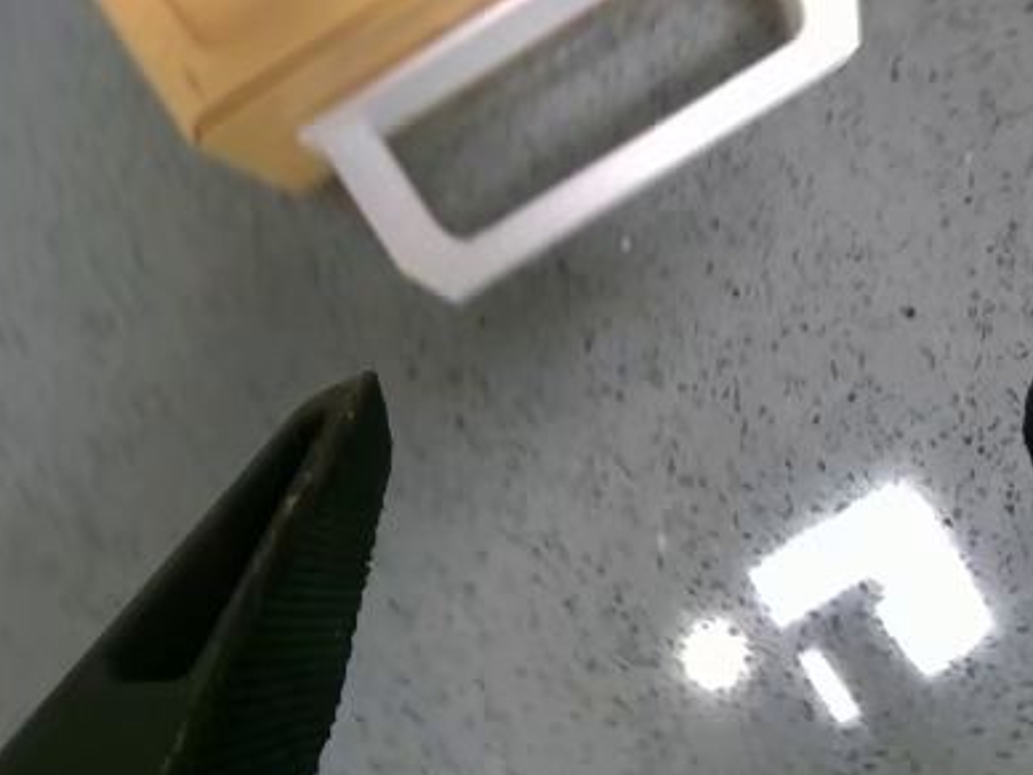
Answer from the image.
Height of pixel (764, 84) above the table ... 3.7cm
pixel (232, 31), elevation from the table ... 7.0cm
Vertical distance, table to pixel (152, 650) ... 20.4cm
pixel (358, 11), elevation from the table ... 7.1cm
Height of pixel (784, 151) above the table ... 0.0cm
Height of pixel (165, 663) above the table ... 20.4cm
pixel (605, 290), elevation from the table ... 0.0cm
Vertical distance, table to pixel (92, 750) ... 21.4cm
